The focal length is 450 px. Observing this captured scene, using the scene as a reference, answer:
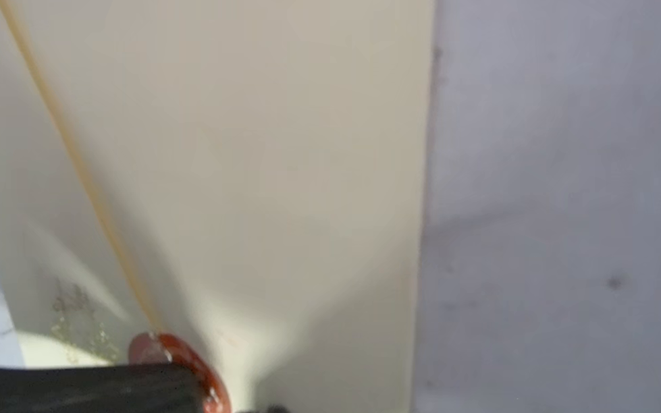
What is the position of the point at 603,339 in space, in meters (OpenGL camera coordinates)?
(0.037, -0.017, -0.071)

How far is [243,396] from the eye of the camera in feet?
0.339

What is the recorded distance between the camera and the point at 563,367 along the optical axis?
7.5 cm

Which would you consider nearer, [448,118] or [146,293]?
[448,118]

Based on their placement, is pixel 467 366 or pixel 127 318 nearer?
pixel 467 366

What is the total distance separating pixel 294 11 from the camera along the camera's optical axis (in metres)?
0.065

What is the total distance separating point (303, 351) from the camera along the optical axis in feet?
0.301

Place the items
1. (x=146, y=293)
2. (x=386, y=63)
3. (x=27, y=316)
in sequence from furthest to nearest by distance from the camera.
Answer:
1. (x=27, y=316)
2. (x=146, y=293)
3. (x=386, y=63)

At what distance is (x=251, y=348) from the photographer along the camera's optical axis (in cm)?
9.7

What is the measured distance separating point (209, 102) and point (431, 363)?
0.056 meters

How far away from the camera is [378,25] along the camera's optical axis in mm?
63

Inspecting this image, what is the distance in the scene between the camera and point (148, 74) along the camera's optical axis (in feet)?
0.256

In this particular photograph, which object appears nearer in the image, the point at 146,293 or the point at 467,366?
the point at 467,366

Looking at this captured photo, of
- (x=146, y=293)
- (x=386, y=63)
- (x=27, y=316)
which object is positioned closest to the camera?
(x=386, y=63)

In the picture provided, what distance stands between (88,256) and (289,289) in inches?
2.19

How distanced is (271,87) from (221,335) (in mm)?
54

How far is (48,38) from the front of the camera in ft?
0.270

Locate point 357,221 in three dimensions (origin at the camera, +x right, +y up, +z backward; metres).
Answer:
(0.004, -0.002, -0.076)

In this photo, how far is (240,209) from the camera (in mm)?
83

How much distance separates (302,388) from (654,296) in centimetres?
6.0

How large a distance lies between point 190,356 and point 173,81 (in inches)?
2.39

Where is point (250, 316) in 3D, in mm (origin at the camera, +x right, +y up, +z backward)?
(-17, -21, -93)
